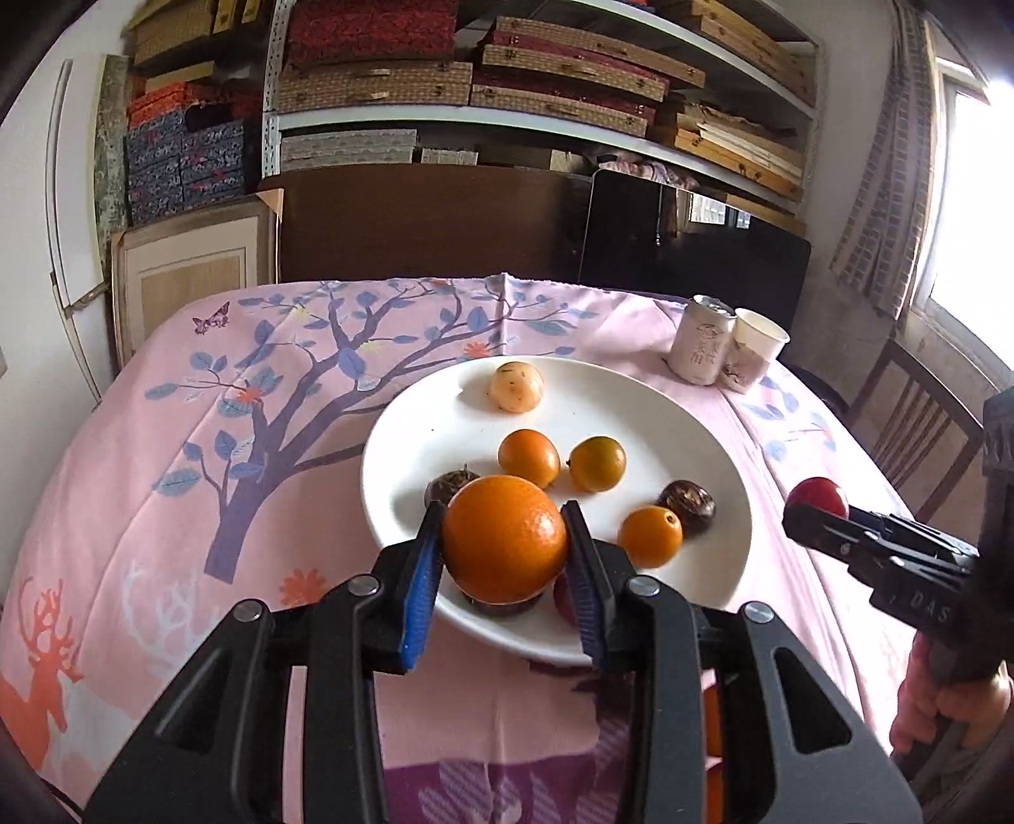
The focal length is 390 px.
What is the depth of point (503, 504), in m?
0.102
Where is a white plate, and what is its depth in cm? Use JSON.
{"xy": [442, 424], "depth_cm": 28.9}
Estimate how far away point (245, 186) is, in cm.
82.9
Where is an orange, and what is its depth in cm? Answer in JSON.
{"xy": [505, 533], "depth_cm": 9.7}
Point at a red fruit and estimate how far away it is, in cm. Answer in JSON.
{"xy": [822, 493], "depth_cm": 14.1}
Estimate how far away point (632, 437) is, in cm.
31.0
